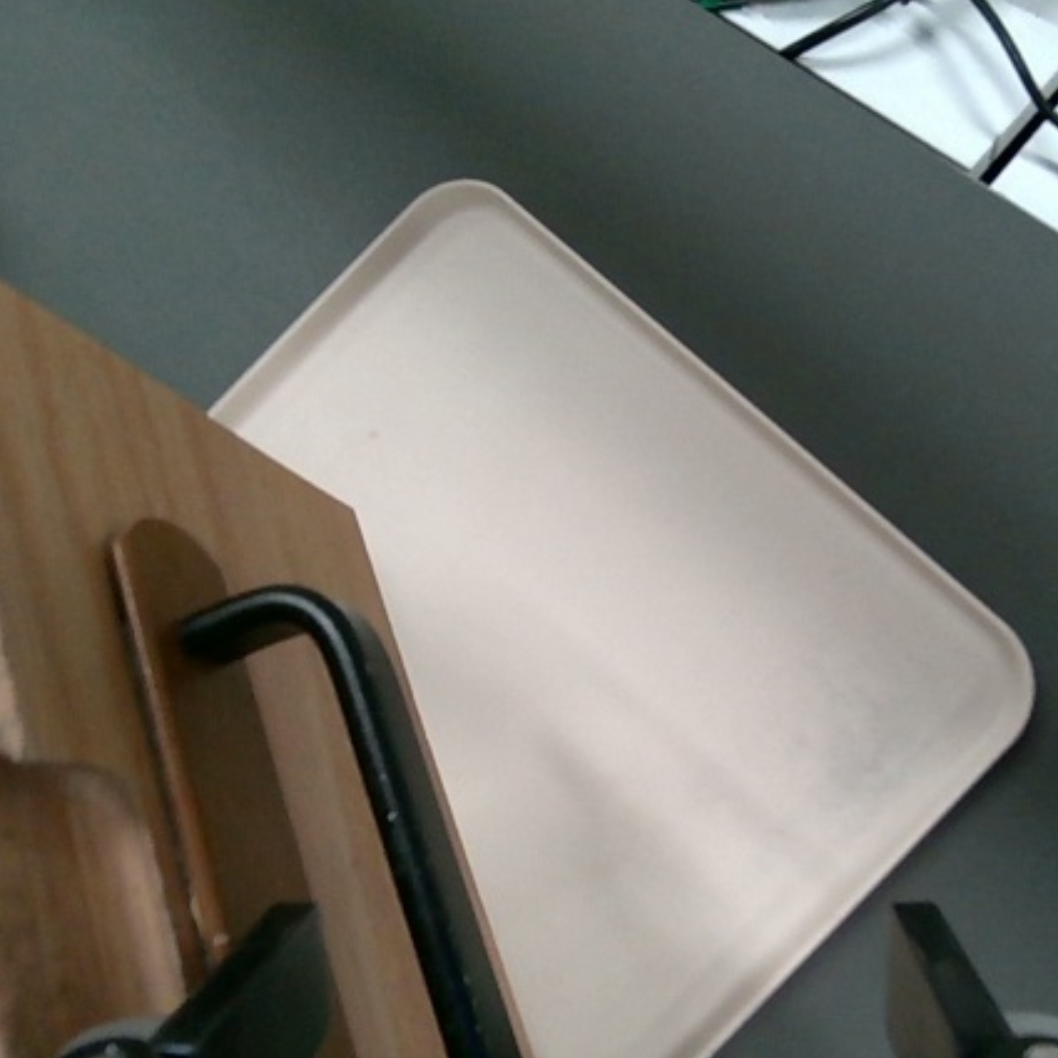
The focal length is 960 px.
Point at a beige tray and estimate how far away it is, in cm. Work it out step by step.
Location: (705, 695)
Edge pixels: (259, 361), (838, 922)
Size in the image = sqrt((838 - 259)^2 + (922 - 361)^2) = 806 px
Real size ≈ 38.6 cm
Depth = focal length * real size / size in the image = 960 * 38.6 / 806 = 46.0 cm
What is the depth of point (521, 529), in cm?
45.0
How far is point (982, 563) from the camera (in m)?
0.410
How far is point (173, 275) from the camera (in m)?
0.513
